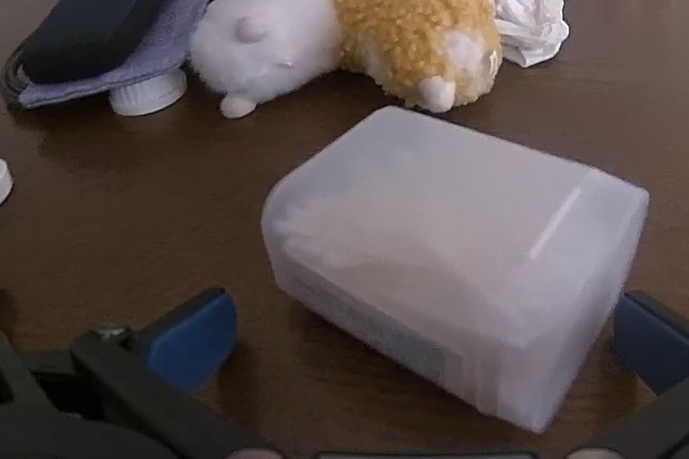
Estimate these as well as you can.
Query: I'm curious how wide the translucent box is.
Options: 52 mm | 18 mm | 31 mm | 89 mm
Result: 89 mm
Query: Looking at this photo, what's the depth of the translucent box?
Options: 126 mm | 205 mm
Result: 126 mm
